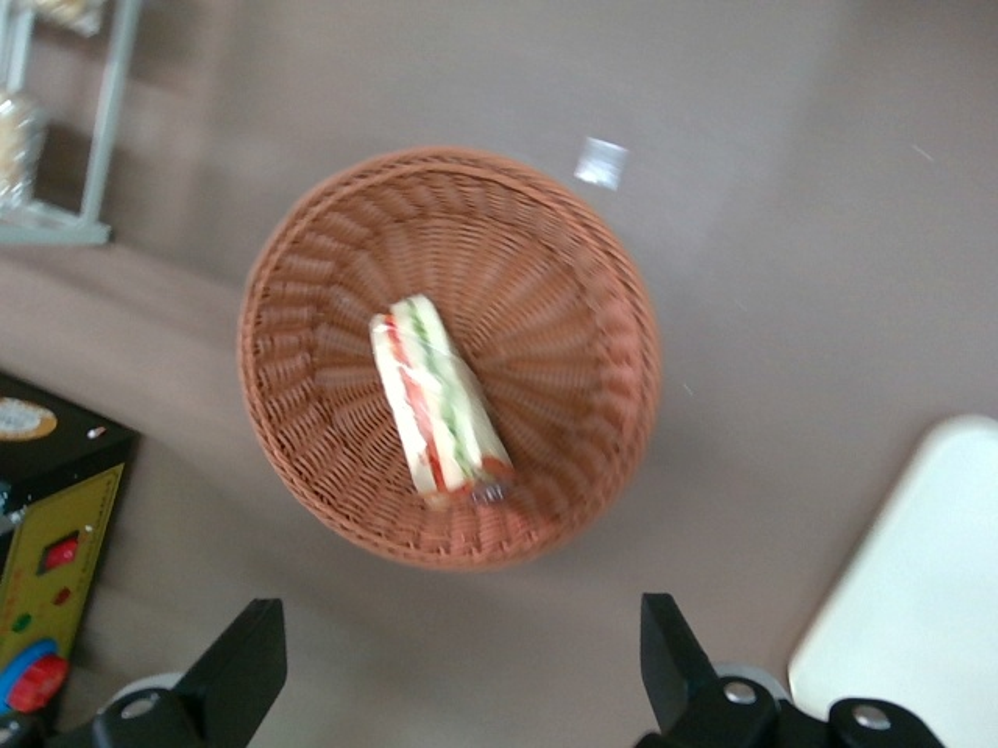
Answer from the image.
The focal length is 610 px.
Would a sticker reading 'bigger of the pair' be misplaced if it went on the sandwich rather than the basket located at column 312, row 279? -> Yes
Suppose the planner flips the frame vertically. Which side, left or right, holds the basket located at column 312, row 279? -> Left
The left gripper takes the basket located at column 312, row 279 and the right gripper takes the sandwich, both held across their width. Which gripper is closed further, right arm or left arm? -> Right arm
